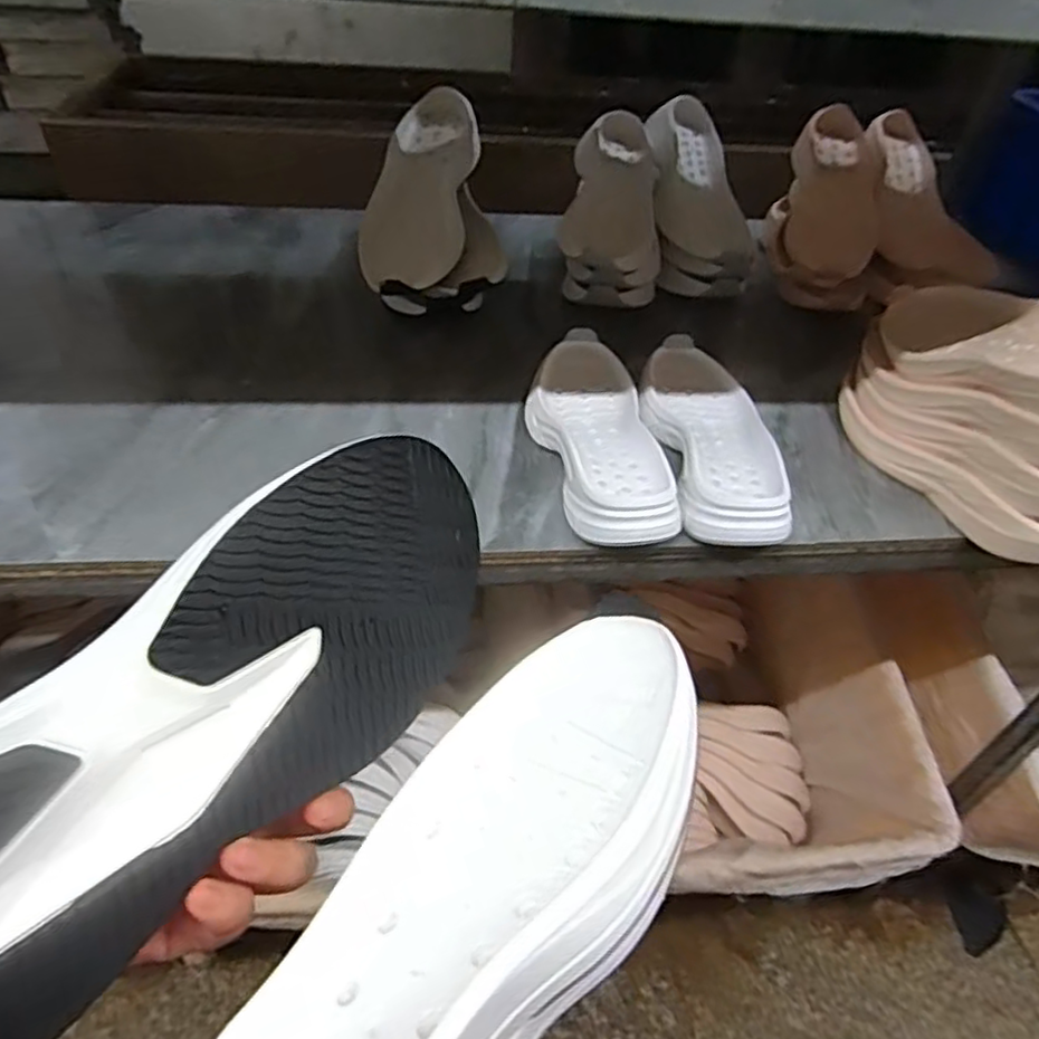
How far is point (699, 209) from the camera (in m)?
0.846
